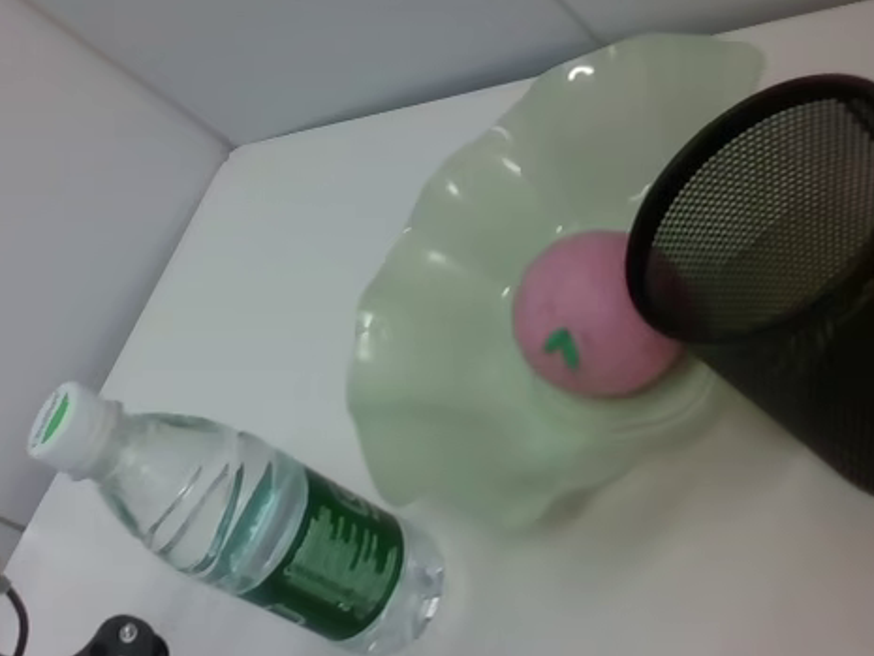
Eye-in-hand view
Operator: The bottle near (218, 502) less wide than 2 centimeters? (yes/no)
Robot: No
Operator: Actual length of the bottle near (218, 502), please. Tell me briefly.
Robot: close to 17.7 centimeters
